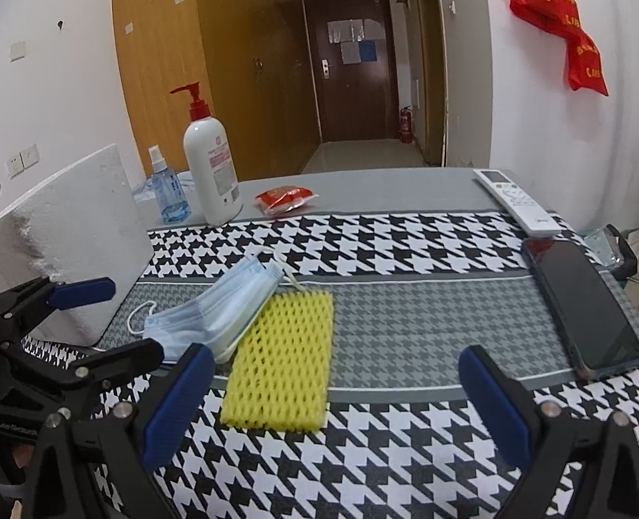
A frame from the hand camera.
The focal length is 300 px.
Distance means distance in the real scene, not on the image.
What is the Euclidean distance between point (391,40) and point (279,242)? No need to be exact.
My estimate is 368 centimeters.

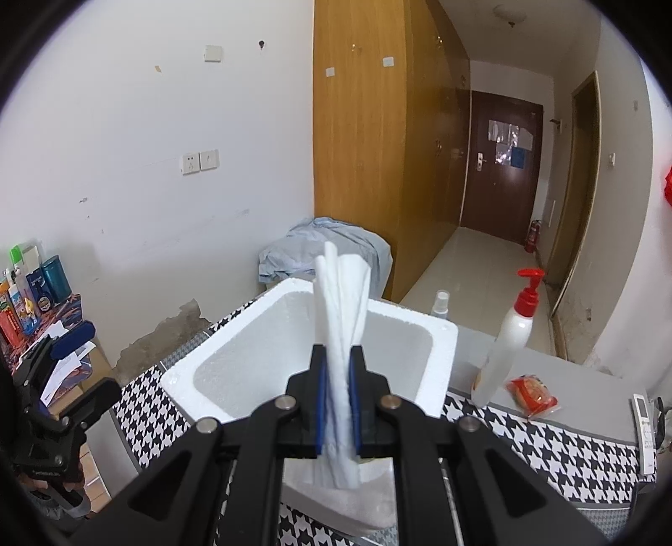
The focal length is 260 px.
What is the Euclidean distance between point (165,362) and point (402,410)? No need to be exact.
My estimate is 43 centimeters.

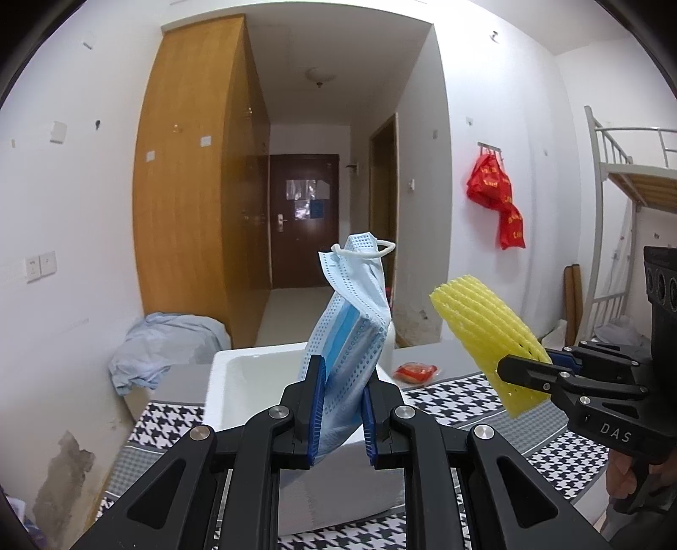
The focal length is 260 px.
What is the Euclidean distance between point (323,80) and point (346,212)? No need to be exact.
My estimate is 207 centimeters.

